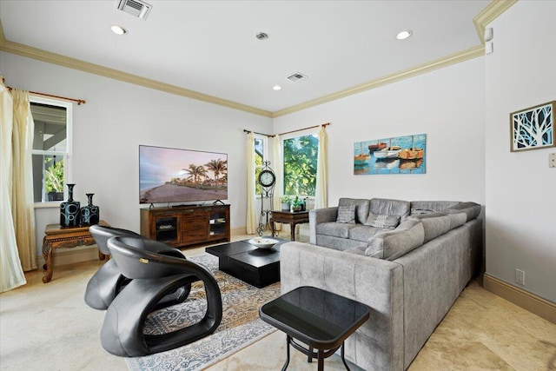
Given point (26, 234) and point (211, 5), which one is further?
point (26, 234)

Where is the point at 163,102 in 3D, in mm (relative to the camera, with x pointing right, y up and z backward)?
(-2051, 1497, -4559)

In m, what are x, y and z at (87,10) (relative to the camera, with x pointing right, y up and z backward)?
(-1.97, 1.80, -2.62)

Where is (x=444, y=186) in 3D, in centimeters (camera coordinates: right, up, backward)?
(243, -1, -371)

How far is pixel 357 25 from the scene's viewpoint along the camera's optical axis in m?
2.86

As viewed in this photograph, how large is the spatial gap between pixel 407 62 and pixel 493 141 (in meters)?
1.79

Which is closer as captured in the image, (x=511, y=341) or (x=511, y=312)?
(x=511, y=341)

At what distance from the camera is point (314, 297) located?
4.92 ft

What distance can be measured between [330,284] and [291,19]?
2.69 metres

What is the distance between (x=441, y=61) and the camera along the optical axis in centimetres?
364

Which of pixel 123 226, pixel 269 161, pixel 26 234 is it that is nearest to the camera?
pixel 26 234

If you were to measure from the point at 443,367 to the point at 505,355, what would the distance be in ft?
1.64

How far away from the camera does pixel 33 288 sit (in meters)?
2.78

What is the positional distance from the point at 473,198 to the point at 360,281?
299cm

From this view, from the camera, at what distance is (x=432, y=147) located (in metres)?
3.84

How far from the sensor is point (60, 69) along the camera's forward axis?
141 inches

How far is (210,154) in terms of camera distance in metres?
5.17

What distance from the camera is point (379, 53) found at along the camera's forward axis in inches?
137

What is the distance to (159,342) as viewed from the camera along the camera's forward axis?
1.77 m

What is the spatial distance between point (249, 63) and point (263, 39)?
68cm

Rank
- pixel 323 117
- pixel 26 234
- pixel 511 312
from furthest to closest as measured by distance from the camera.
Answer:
1. pixel 323 117
2. pixel 26 234
3. pixel 511 312

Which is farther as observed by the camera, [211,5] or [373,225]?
[373,225]

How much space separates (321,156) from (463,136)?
2.41m
